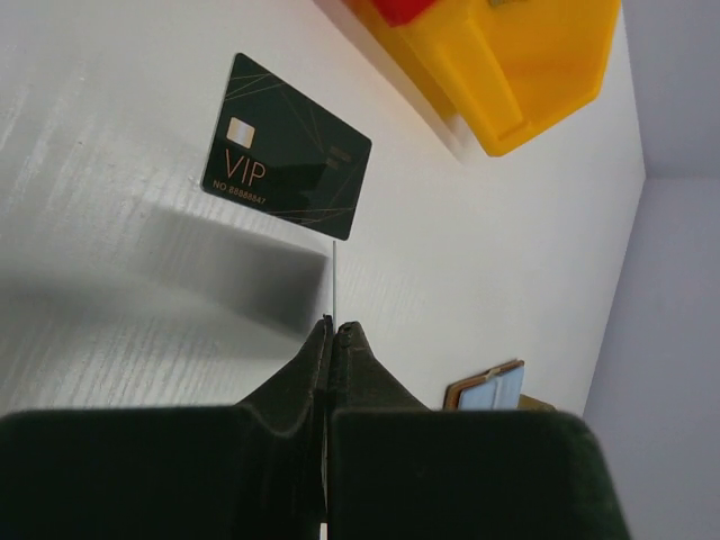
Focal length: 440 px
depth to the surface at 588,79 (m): 0.247
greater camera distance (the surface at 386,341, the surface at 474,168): surface at 474,168
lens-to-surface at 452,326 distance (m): 0.335
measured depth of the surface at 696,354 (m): 0.760
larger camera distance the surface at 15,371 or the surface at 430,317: surface at 430,317
